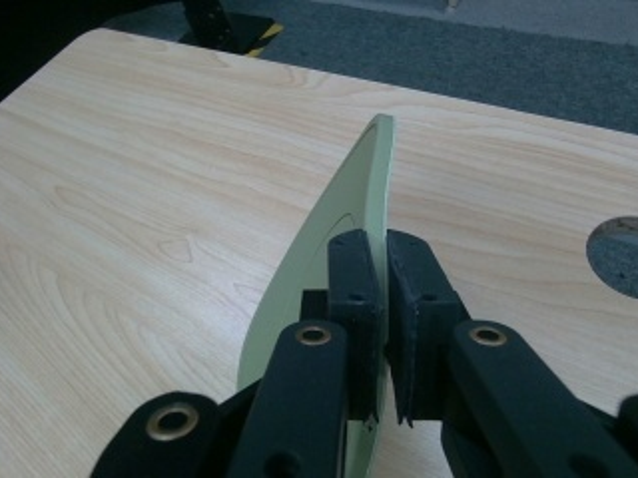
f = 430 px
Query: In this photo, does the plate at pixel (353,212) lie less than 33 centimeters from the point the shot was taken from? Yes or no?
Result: Yes.
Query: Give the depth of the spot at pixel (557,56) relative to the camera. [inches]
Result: 44.0 inches.
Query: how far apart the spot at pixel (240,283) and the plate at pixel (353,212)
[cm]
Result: 14.2 centimeters.
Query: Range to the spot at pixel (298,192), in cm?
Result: 29.2 centimeters.
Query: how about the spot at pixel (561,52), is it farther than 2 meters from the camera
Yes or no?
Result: No.
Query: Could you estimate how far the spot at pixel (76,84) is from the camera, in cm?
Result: 42.9 centimeters.
